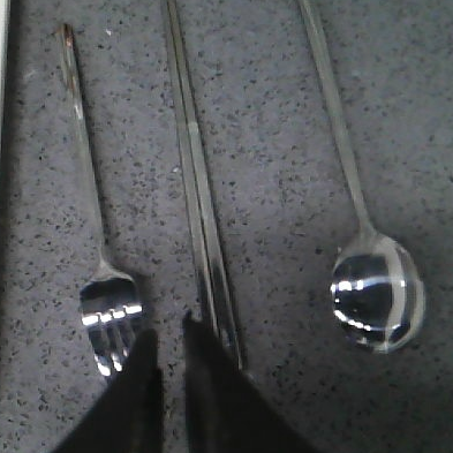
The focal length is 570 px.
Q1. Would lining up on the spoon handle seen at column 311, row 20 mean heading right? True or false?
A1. True

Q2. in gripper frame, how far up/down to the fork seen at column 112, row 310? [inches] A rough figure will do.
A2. Down: 2 inches

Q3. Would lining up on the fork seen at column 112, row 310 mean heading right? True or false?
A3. False

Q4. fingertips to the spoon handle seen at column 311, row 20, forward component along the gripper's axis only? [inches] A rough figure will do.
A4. 8 inches

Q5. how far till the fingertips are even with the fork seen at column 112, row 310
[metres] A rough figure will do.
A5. 0.10 metres

